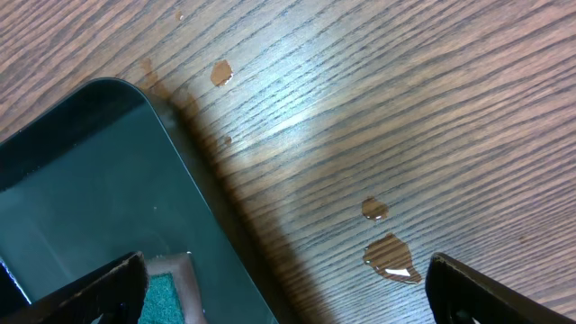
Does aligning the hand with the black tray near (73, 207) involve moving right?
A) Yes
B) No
B) No

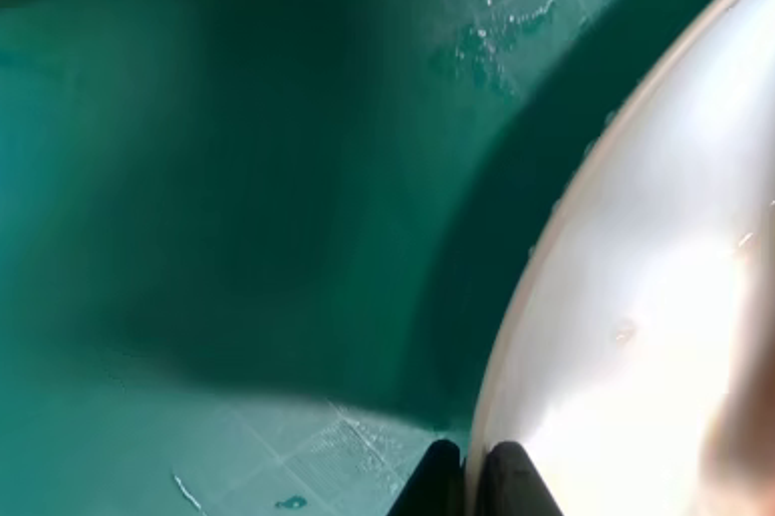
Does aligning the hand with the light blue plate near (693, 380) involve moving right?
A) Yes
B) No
A) Yes

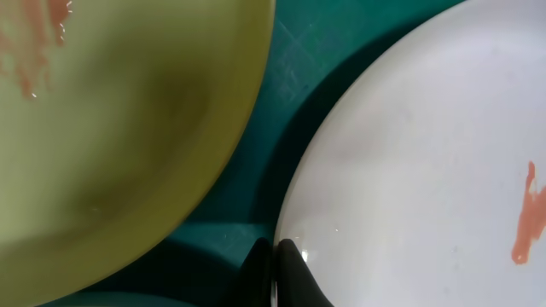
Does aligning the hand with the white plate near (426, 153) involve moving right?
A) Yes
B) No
A) Yes

